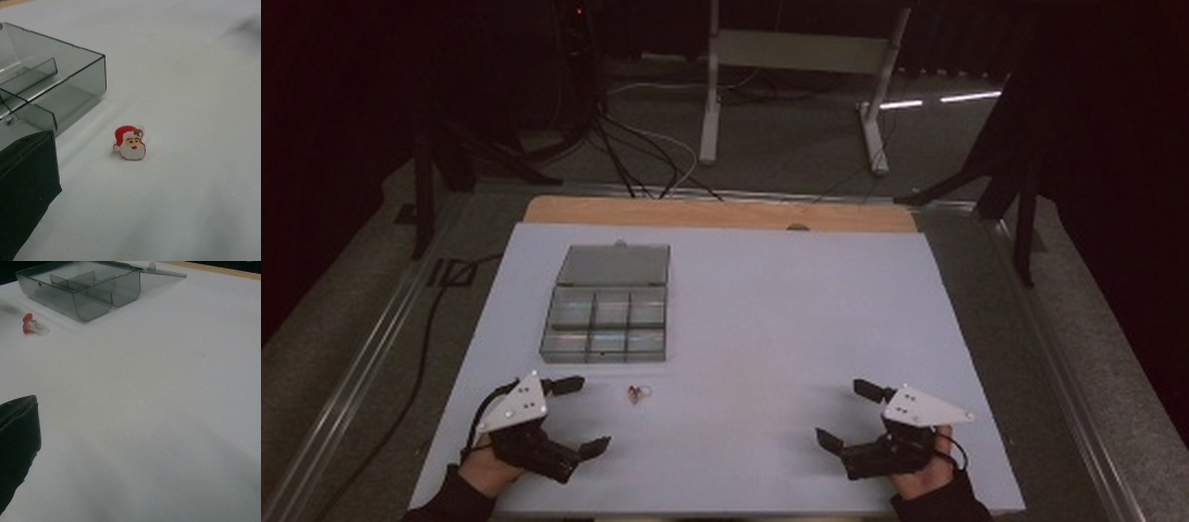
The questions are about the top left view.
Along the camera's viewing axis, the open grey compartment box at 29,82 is 8.6 in out.
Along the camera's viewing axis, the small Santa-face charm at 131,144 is 6.5 in out.
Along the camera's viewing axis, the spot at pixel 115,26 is 14.2 in out.
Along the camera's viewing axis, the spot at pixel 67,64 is 8.8 in out.
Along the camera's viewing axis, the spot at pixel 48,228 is 5.4 in out.
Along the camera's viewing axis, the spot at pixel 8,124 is 5.6 in out.
